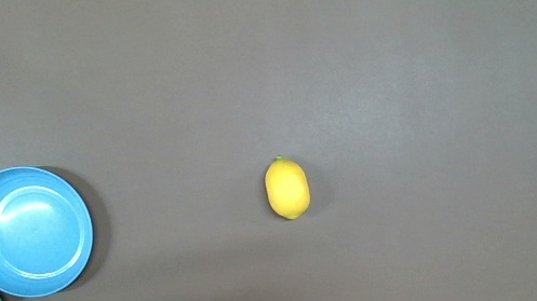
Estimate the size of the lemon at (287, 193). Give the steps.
Physical size: about 9.3 cm
Edges: (280, 155), (293, 218)
Size in pixels = sqrt((293 - 280)^2 + (218 - 155)^2) = 64 px
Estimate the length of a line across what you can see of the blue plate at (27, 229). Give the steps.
Physical size: about 19.7 cm
Edges: (27, 167), (27, 296)
Size in pixels = 296 - 167 = 129 px
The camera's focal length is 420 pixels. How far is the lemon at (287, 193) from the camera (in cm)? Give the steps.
Depth = focal length * physical size / size in pixels = 420 * 9.3 / 64 = 61.0 cm
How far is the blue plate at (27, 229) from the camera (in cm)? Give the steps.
Depth = focal length * physical size / size in pixels = 420 * 19.7 / 129 = 64.1 cm
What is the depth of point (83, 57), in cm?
62.1
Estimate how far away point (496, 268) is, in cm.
64.4
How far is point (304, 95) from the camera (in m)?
0.623
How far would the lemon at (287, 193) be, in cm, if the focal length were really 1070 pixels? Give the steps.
Depth = focal length * physical size / size in pixels = 1070 * 9.3 / 64 = 155.5 cm
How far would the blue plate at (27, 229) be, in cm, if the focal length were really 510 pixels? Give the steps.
Depth = focal length * physical size / size in pixels = 510 * 19.7 / 129 = 77.9 cm
